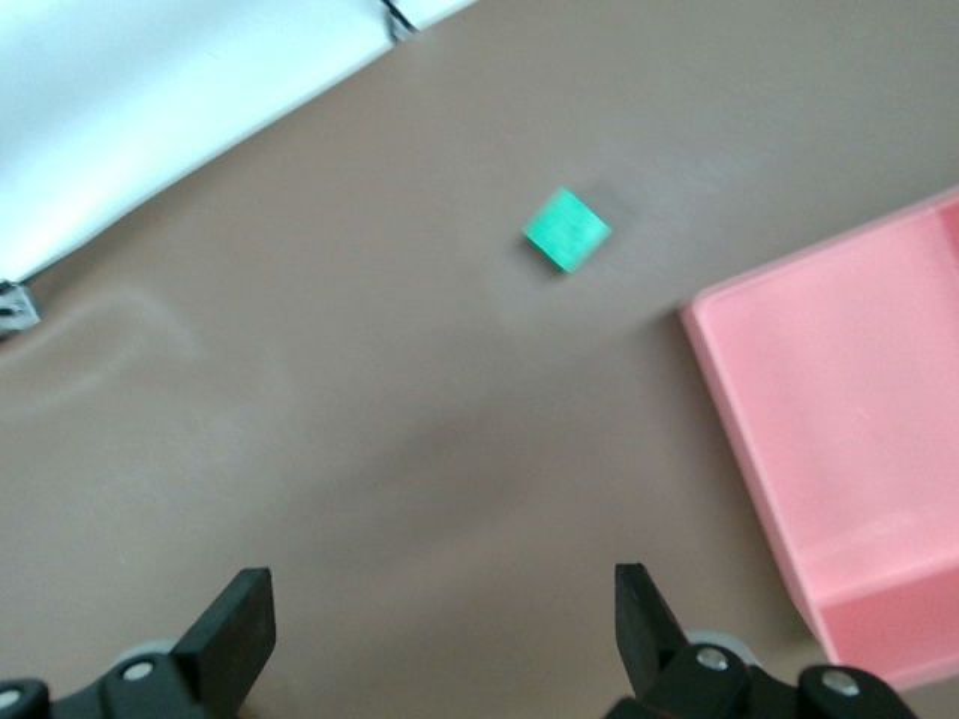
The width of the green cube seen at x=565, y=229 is 5.4 centimetres.
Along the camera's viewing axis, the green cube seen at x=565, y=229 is 46.3 centimetres out.
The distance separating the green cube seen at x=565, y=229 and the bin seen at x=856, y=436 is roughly 31.4 centimetres.
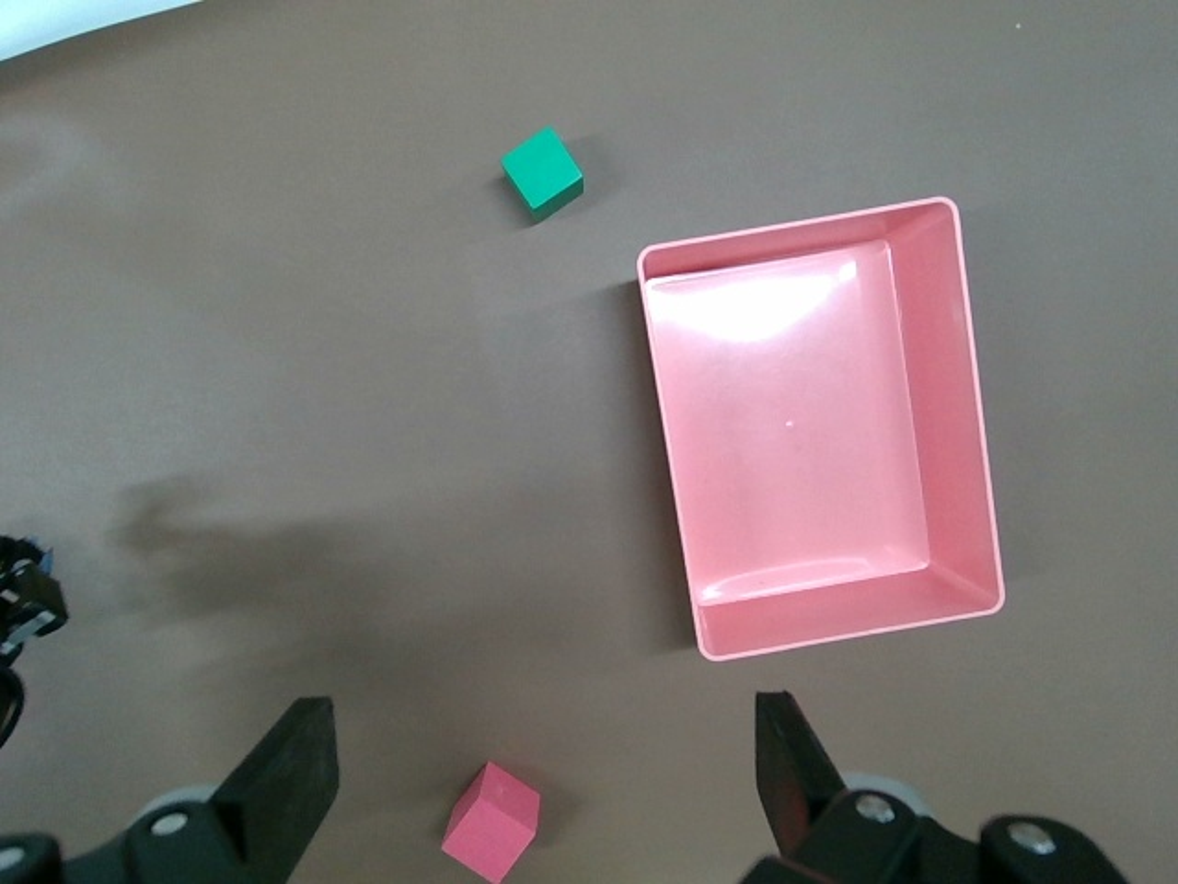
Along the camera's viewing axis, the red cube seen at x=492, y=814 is 60.5 centimetres out.
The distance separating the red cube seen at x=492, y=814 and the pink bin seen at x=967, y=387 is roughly 52.6 centimetres.
